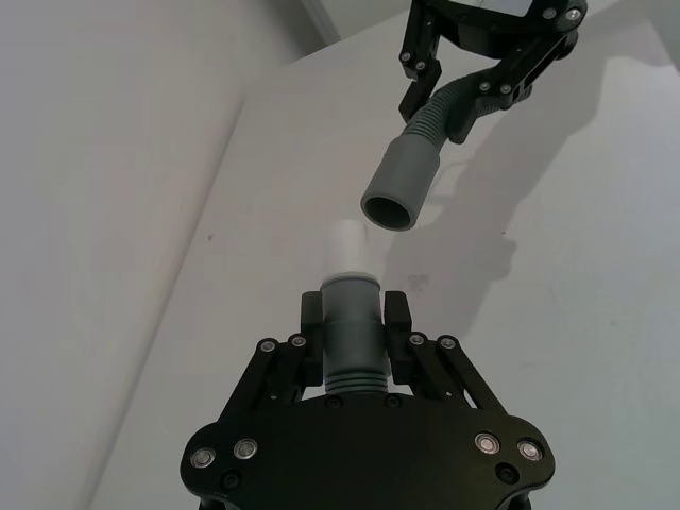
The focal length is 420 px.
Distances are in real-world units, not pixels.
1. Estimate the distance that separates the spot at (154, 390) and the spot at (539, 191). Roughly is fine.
38 centimeters
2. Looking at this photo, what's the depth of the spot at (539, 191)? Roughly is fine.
34 centimeters
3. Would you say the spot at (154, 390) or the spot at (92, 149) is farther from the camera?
the spot at (92, 149)
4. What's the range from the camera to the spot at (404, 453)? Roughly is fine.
11 centimeters
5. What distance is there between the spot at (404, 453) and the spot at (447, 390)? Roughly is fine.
3 centimeters
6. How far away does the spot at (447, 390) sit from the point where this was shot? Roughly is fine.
13 centimeters
